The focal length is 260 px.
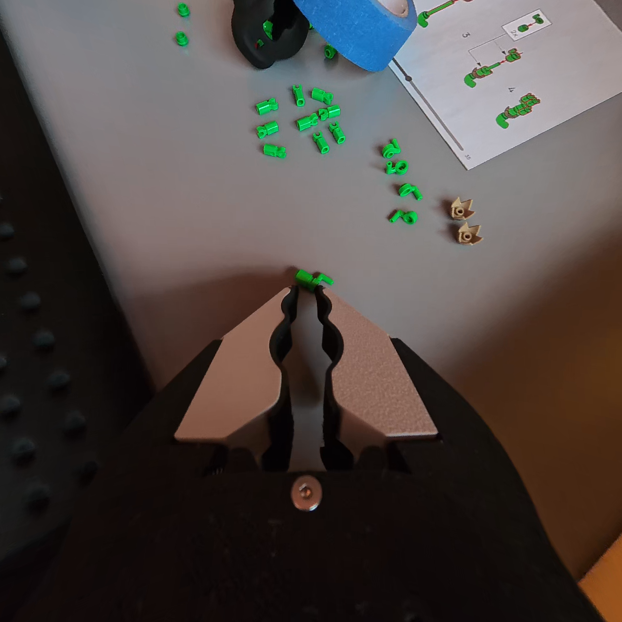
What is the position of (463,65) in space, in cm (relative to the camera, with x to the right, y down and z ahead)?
(11.1, -17.9, 19.1)

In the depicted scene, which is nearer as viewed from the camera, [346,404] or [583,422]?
[346,404]

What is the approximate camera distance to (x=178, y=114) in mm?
178

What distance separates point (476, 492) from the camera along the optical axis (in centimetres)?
5.3

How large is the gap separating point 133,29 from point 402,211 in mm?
237

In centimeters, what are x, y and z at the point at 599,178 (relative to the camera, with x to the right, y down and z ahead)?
(19.4, -8.9, 17.5)

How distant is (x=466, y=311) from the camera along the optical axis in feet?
0.512

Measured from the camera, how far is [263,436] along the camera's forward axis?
0.070 meters

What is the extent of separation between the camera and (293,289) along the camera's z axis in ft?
0.426

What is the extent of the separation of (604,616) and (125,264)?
290 mm

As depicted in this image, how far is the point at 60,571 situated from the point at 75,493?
0.101 metres

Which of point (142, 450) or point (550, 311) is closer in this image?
point (142, 450)

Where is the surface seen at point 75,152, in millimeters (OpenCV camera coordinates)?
(-154, -104, 170)

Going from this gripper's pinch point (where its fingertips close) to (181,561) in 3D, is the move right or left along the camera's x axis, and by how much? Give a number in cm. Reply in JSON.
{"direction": "left", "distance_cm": 1.9}

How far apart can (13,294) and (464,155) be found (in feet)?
0.899

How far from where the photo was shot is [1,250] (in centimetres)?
13.4

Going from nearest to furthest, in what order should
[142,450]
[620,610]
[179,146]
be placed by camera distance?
[142,450] < [620,610] < [179,146]

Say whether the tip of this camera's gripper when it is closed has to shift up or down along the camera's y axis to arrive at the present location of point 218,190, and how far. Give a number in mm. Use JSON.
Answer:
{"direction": "up", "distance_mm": 64}

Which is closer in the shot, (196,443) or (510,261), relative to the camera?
(196,443)

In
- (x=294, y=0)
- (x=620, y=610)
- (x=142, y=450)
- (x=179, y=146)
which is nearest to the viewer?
(x=142, y=450)

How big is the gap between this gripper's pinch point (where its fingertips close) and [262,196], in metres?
0.069

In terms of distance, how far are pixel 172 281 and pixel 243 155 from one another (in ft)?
0.311

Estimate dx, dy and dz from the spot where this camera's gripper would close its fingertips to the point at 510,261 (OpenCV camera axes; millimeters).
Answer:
(126, -17, 9)

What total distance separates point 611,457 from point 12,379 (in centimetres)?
30.7

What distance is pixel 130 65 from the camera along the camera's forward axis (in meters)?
0.185

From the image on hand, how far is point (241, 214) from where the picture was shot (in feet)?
0.542

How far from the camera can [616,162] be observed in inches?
6.98
